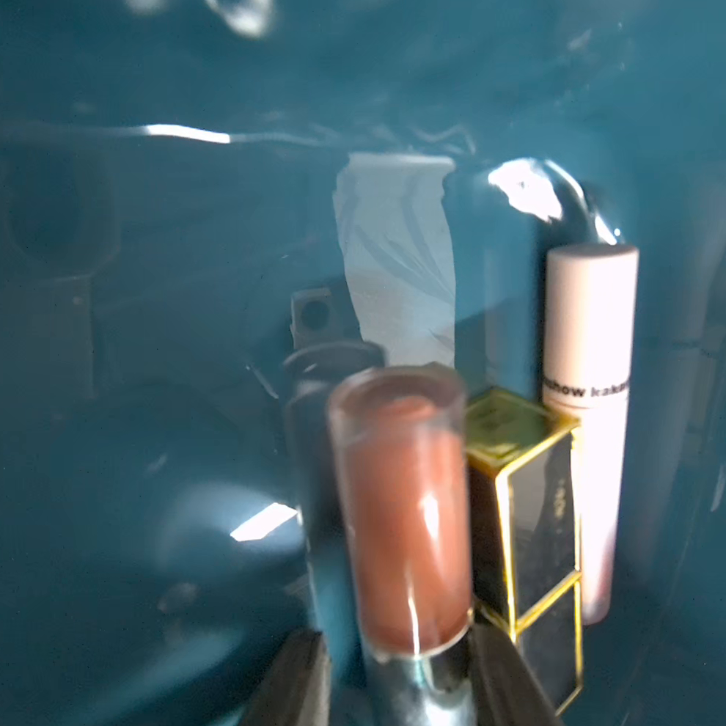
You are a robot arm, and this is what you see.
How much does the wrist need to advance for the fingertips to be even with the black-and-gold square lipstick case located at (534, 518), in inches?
0.5 in
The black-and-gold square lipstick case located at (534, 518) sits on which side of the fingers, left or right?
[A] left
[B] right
B
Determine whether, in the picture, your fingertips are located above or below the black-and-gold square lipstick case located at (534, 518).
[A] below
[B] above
A
